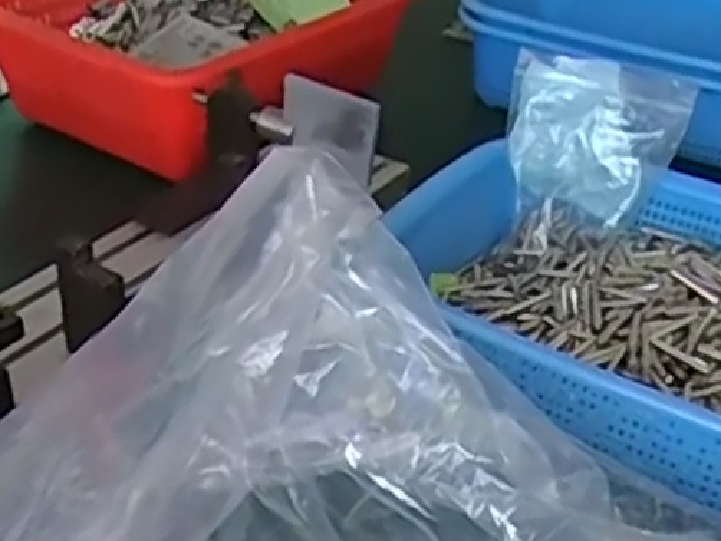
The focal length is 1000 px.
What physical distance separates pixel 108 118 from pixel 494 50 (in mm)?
312

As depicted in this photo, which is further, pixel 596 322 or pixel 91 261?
pixel 596 322

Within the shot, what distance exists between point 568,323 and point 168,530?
0.261 meters

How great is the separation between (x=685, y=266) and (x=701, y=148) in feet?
0.796

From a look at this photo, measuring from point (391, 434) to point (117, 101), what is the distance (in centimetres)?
39.8

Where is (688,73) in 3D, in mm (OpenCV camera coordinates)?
(231, -139, 702)

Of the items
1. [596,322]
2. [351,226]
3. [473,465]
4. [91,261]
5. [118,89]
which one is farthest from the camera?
[118,89]

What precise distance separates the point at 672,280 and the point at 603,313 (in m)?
0.044

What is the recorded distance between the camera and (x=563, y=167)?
1.871ft

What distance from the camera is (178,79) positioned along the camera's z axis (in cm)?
61.8

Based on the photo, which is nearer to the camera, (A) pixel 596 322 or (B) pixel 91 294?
(B) pixel 91 294

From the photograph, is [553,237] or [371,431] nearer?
[371,431]

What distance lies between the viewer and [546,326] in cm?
50.7

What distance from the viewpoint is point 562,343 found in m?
0.491

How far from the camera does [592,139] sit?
1.844 ft

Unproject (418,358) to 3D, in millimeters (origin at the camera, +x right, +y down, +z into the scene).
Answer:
(19, 29, 332)

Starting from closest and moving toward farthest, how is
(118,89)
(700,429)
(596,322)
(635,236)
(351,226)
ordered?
(351,226) < (700,429) < (596,322) < (635,236) < (118,89)

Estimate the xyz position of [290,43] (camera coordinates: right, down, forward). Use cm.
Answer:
(-5.0, -16.3, 71.8)

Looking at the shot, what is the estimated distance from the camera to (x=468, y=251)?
611mm

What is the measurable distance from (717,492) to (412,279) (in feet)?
0.588

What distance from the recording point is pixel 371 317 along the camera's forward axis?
338 millimetres

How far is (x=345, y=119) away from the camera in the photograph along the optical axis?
55.4cm

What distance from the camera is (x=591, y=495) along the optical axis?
1.142 feet
